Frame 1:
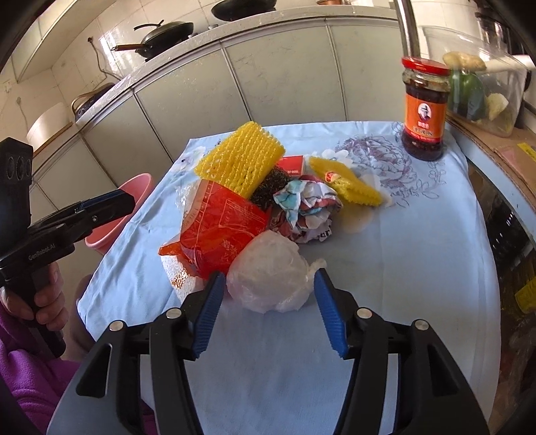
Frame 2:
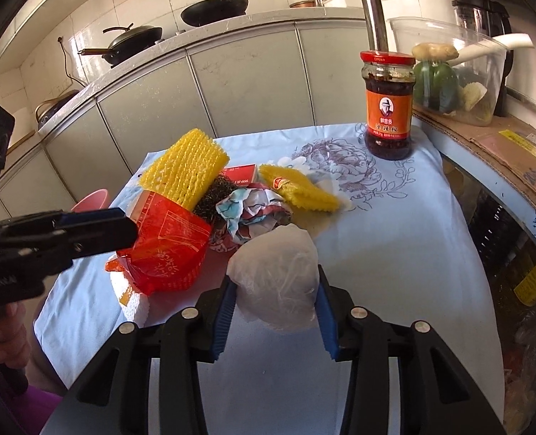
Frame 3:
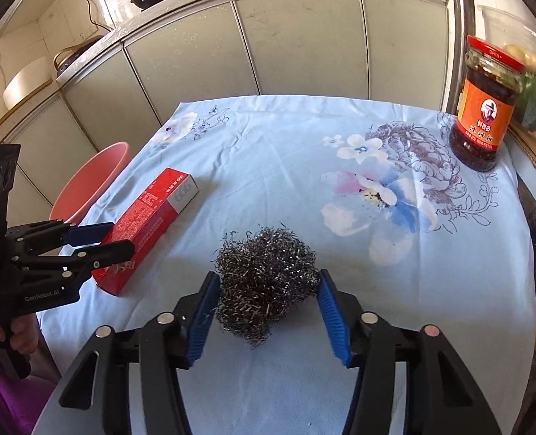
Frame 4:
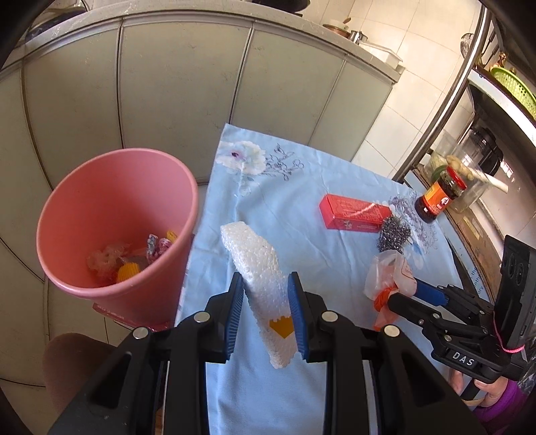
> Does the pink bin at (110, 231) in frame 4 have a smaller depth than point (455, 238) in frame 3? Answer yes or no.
No
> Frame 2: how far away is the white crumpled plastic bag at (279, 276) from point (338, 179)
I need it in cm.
17.3 centimetres
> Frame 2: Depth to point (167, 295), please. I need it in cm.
17.6 centimetres
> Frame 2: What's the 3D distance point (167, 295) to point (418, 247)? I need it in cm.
22.4 centimetres
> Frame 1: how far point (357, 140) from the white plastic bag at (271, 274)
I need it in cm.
24.8 centimetres
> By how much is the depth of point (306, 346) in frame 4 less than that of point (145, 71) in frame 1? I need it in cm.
45.1 centimetres
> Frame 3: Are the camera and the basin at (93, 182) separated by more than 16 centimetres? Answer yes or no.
Yes
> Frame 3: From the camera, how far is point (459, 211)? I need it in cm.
14.1 centimetres
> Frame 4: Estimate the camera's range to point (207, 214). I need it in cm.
21.8 centimetres
